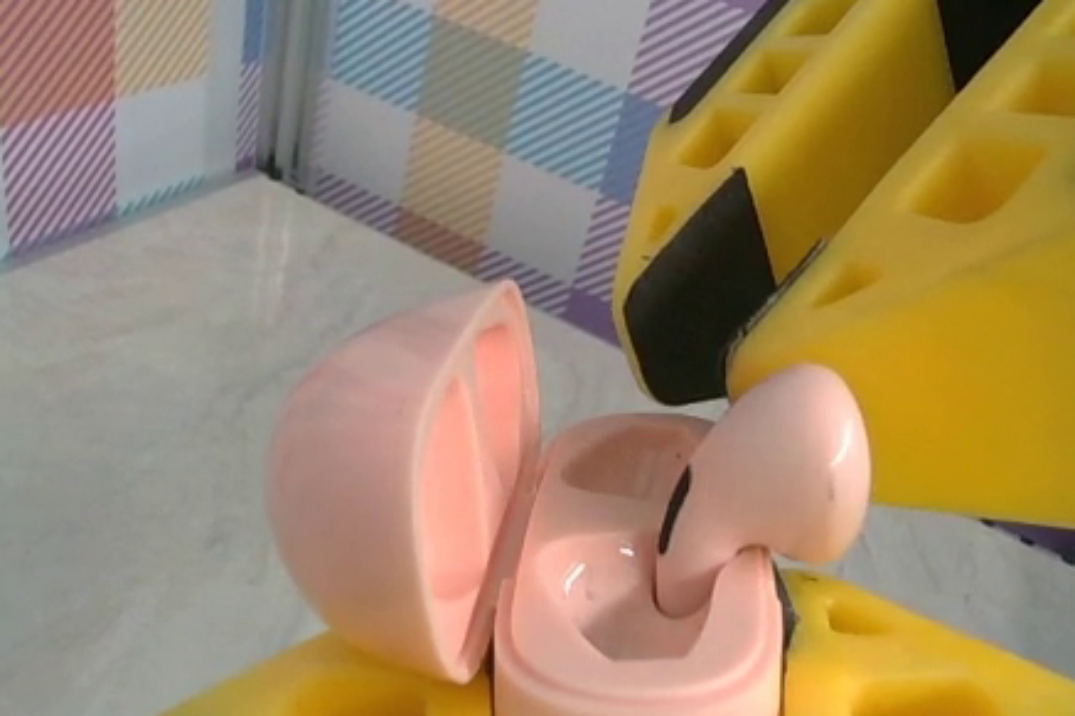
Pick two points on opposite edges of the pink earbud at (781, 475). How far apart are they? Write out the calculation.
True size ≈ 1.7 cm
Endpoints: (664, 519), (865, 445)
Size in pixels = √((865 - 664)² + (519 - 445)²) = 214 px
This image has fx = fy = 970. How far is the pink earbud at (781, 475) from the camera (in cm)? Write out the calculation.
Depth = focal length × true size / size in pixels = 970 × 1.7 / 214 = 7.7 cm
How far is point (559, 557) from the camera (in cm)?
7.3
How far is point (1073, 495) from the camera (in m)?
0.084
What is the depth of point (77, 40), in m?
0.641
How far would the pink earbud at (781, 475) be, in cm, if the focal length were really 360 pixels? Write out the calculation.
Depth = focal length × true size / size in pixels = 360 × 1.7 / 214 = 2.9 cm
